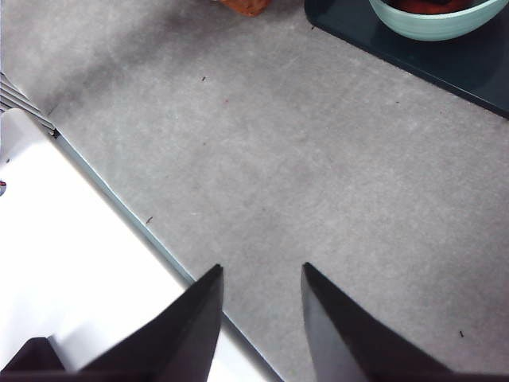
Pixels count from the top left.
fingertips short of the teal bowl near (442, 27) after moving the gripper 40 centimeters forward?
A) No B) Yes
A
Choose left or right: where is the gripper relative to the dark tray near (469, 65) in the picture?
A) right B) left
B
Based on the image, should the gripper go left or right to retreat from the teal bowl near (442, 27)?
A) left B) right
A
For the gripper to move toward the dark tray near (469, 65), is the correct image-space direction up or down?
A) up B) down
A
